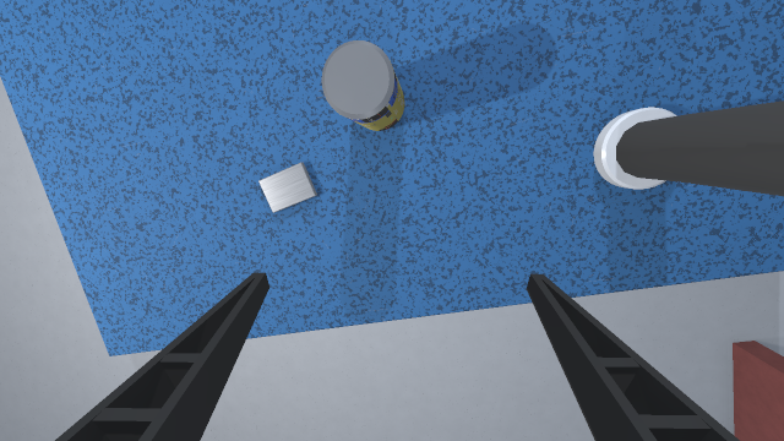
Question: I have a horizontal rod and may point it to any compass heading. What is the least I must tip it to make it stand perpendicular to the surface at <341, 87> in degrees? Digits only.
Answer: 90

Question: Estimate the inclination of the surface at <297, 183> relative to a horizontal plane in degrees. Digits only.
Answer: 0

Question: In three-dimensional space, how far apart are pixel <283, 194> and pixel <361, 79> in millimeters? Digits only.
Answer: 210

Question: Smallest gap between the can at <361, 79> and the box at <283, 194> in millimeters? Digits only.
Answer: 93

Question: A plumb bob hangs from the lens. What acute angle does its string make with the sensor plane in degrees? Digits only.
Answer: 77

